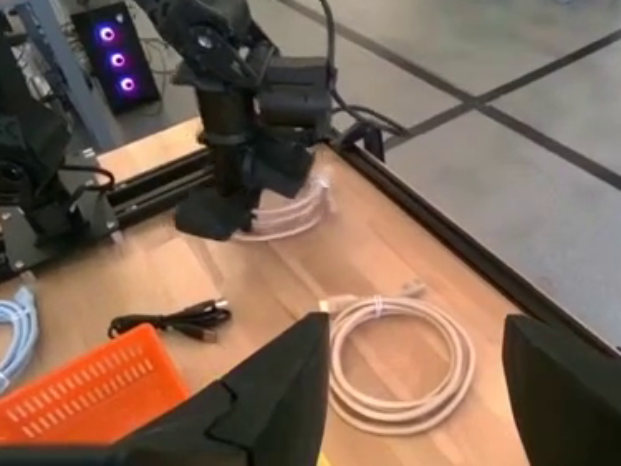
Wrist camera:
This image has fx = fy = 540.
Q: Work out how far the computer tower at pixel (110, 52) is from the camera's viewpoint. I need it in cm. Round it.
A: 253
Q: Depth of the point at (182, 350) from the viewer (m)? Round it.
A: 0.56
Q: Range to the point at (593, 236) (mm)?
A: 1685
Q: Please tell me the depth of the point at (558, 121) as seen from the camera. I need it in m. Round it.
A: 2.17
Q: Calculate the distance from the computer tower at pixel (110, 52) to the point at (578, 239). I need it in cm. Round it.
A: 213
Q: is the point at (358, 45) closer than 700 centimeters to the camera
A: yes
